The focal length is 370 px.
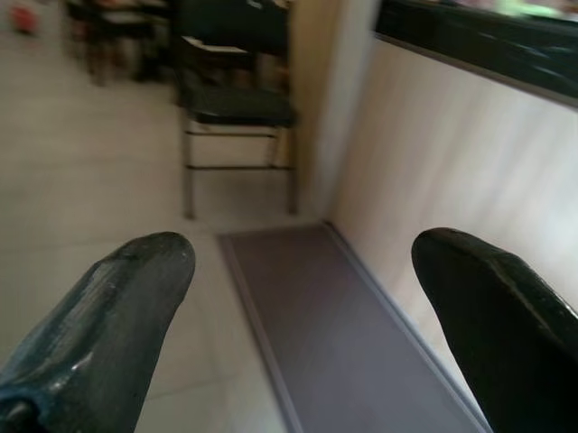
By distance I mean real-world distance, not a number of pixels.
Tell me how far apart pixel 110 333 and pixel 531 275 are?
0.255 ft

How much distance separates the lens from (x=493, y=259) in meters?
0.07

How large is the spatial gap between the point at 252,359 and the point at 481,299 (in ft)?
2.98

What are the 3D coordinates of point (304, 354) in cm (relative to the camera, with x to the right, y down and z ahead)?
(3.9, 36.3, 93.8)

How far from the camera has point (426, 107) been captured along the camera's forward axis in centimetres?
91.7

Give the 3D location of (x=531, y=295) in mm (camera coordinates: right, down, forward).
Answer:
(44, 15, 66)

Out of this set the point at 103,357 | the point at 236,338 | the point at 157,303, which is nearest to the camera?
the point at 103,357

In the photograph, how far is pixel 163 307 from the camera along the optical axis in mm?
84

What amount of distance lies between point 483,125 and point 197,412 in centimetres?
88.5

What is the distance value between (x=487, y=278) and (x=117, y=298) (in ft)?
0.23

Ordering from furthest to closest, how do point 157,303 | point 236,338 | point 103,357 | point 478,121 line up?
point 236,338, point 478,121, point 157,303, point 103,357

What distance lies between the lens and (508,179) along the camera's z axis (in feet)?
2.53

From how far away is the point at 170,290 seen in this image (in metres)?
0.09

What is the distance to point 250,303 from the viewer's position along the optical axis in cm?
104.5

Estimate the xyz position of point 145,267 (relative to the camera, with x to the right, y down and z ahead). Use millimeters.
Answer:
(-30, 11, 77)

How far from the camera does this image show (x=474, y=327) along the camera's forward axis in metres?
0.08

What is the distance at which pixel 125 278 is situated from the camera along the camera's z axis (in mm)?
71

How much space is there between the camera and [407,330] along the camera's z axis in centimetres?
104.6

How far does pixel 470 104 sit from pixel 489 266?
87.0cm

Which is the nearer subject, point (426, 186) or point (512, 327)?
point (512, 327)

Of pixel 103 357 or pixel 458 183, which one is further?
pixel 458 183

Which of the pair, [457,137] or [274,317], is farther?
[274,317]

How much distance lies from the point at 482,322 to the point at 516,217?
2.680 feet
